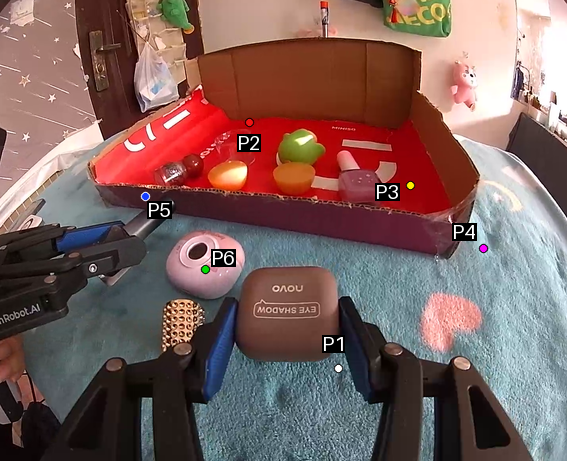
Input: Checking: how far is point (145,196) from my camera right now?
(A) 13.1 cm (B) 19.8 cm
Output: B
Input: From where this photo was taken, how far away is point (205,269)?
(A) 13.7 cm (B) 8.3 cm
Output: A
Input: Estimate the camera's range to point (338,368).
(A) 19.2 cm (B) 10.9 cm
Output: B
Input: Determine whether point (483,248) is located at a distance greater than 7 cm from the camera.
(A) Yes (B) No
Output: A
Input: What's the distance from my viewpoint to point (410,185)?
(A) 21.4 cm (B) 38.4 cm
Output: A
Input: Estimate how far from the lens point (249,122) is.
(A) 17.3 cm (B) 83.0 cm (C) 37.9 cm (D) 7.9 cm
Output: C
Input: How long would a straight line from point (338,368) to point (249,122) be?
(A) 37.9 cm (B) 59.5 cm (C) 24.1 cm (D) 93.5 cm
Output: A
